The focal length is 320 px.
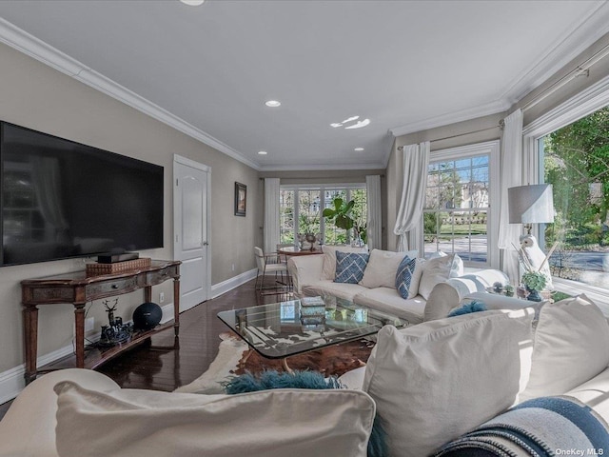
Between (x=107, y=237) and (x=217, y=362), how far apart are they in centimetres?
155

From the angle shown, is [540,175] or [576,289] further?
[540,175]

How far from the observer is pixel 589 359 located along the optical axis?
1.04 m

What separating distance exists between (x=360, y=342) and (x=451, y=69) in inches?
107

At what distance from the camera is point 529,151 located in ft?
10.8

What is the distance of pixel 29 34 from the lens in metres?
2.33

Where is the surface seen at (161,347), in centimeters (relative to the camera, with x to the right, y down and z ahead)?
(-142, 118, 322)

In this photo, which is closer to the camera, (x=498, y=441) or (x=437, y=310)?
(x=498, y=441)

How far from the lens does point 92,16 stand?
2139 mm

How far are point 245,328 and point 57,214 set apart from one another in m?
1.74

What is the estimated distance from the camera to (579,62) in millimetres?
2480

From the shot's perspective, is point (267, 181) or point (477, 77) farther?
point (267, 181)

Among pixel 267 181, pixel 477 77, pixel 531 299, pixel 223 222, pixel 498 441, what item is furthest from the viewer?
pixel 267 181

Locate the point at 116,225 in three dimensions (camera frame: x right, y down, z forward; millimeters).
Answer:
(-1829, -32, 3150)

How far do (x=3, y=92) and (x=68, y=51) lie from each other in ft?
1.92

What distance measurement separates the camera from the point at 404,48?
2.52 metres

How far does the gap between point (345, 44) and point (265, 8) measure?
27.4 inches

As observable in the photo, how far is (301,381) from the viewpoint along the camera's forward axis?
25.7 inches

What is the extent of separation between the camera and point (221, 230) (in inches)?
223

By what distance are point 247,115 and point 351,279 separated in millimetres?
2411

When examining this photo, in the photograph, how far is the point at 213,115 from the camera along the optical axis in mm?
4086

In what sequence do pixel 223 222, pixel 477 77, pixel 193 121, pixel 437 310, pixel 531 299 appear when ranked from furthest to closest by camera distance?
pixel 223 222
pixel 193 121
pixel 477 77
pixel 531 299
pixel 437 310

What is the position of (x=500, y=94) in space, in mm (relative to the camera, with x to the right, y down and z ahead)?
(2073, -1411, 3416)
